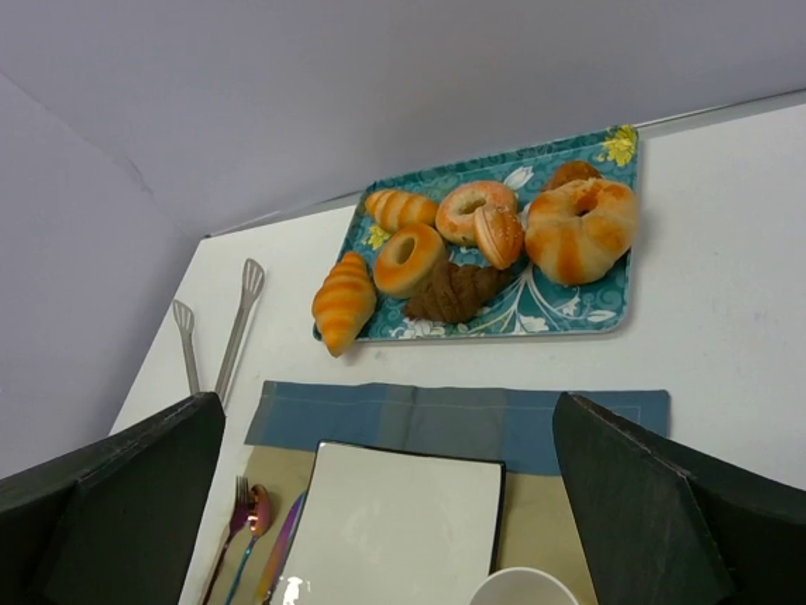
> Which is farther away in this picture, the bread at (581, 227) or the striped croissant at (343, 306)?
The striped croissant, it's more distant.
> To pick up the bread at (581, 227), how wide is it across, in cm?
About 10.0 cm.
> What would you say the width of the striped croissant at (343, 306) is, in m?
Probably around 0.067 m.
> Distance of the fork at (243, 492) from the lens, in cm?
The camera is 63.5 cm from the fork at (243, 492).
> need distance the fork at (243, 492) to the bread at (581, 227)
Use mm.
roughly 462 mm
